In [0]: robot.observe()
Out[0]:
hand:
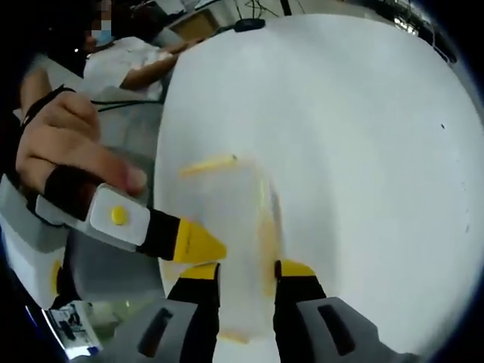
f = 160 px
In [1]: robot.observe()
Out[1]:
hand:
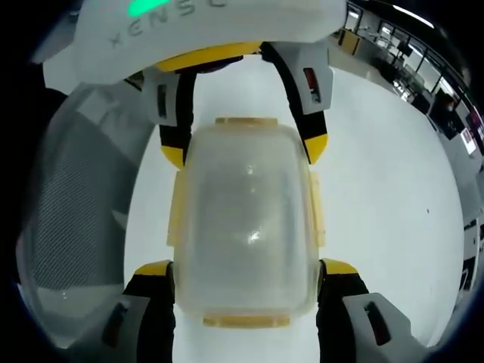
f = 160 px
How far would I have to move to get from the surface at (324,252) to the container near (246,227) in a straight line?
4.3 inches or so.

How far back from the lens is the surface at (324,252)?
About 6.6 inches.

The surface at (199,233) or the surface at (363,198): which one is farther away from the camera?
It would be the surface at (363,198).

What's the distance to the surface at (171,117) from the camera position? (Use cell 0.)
11.7 inches from the camera.

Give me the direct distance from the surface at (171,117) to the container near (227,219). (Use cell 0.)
I'd say 10.0 inches.

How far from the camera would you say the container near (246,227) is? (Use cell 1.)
The container near (246,227) sits about 5.7 inches away.

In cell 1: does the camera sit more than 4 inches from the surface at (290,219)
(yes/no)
Yes

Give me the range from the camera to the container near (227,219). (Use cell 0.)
That's 8.2 inches.

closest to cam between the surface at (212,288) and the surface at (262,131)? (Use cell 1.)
The surface at (212,288) is in front.

